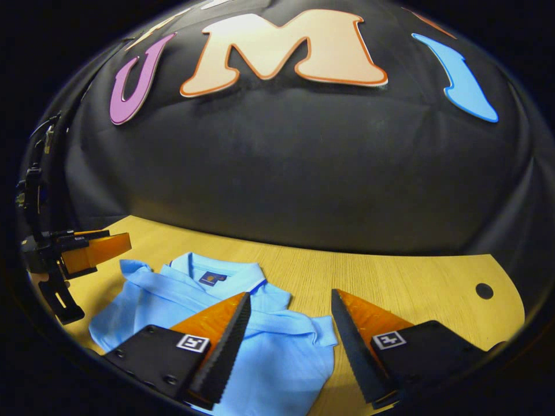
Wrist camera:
What's the z-distance of point x=222, y=138 from the camera, in inches? Just the number.
11.7

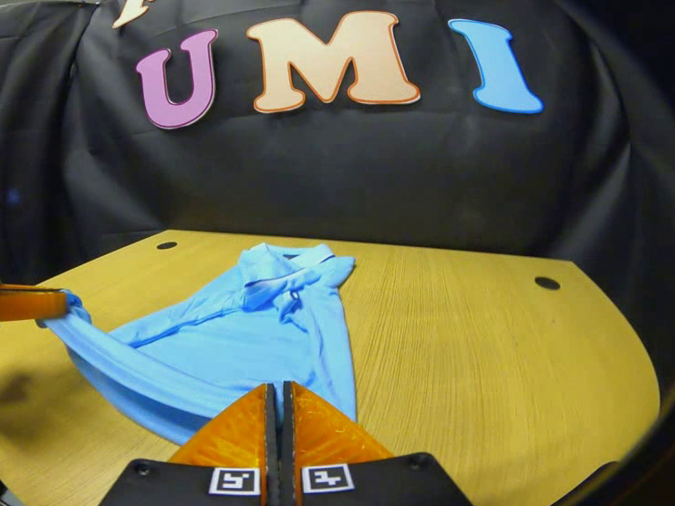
What's the z-distance of point x=224, y=377 from the camera, in inches? Just the number.
10.1

